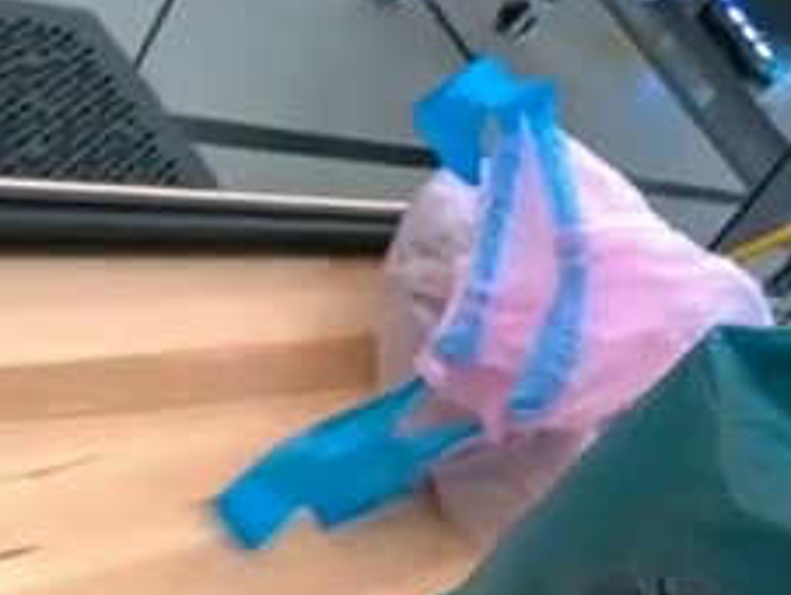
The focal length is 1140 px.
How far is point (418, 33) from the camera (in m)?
3.004
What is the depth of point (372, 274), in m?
0.625
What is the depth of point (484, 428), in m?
0.470
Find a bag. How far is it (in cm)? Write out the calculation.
Position in the image: (558, 299)
Endpoints: (313, 509), (626, 178)
Apparent size = √((626 - 313)² + (509 - 178)²) = 456 px
Physical size ≈ 19.0 cm
Depth = focal length · physical size / apparent size = 1140 · 19.0 / 456 = 47.5 cm
